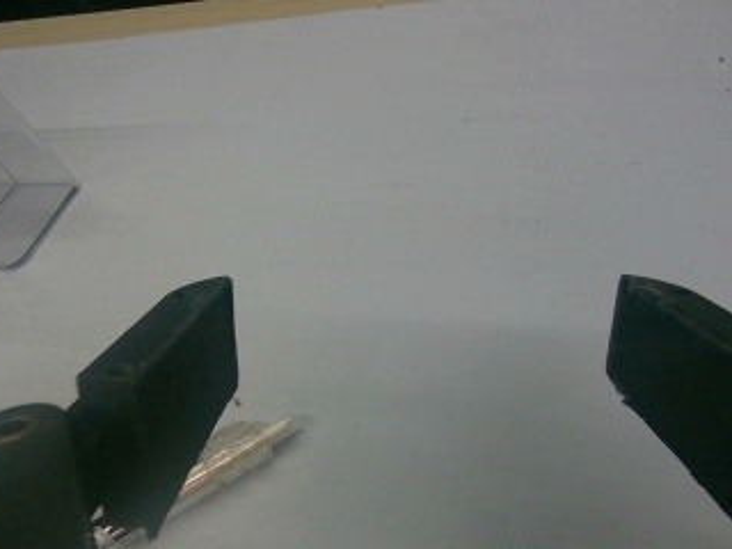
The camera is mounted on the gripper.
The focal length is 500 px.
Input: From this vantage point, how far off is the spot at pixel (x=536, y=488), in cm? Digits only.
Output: 13.5
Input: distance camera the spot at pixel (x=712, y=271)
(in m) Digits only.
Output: 0.164
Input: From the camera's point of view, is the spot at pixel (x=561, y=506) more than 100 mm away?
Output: yes
